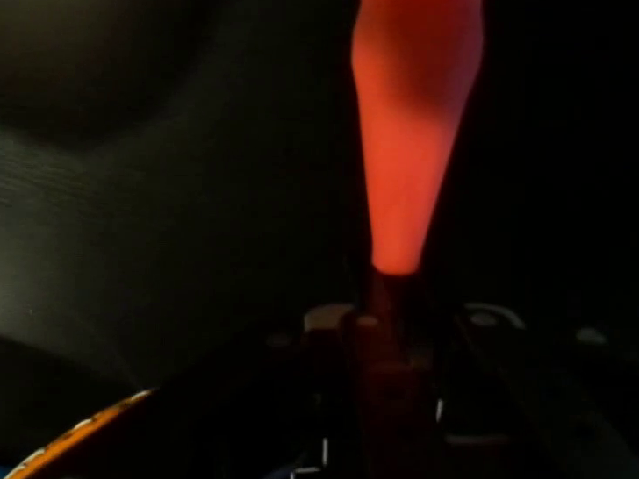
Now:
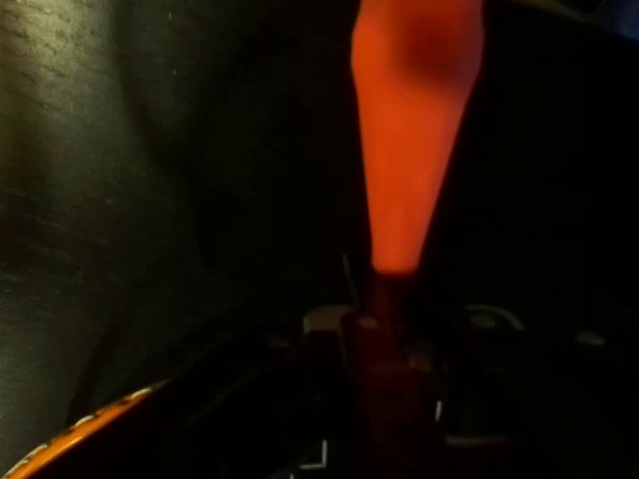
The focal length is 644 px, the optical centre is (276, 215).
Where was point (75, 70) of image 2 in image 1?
out of view
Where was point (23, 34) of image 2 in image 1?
out of view
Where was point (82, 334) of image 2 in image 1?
[256, 1]
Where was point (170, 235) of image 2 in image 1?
out of view
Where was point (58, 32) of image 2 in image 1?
out of view
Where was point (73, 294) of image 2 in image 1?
out of view
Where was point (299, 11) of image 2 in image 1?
out of view
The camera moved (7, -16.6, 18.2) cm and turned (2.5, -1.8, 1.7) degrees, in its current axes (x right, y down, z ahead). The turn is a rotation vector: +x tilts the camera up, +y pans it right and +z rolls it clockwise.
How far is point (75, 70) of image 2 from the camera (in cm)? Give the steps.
Same point in image 1: out of view, so can't triangulate
Depth ≈ 21.5 cm
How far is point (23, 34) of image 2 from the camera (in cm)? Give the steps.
Same point in image 1: out of view, so can't triangulate
Depth ≈ 21.1 cm
